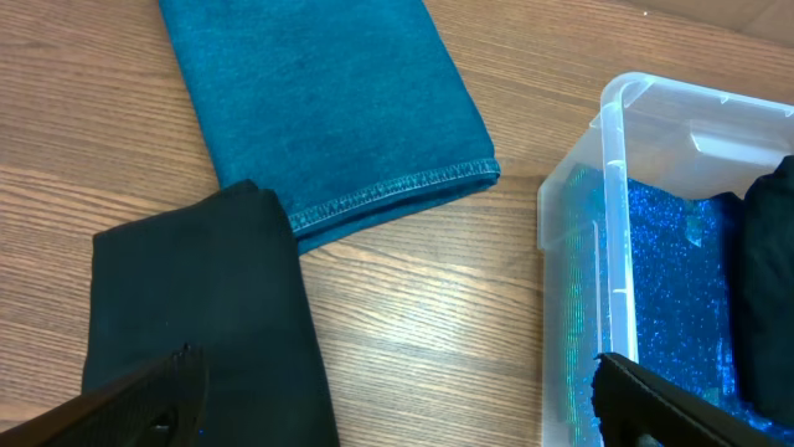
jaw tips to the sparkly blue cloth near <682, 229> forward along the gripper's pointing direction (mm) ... 218
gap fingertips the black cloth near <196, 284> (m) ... 0.211
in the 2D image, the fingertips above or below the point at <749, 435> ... above
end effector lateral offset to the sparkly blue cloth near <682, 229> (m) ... right 0.230
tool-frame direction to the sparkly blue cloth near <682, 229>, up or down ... down
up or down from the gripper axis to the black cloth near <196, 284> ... down
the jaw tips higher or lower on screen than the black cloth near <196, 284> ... lower
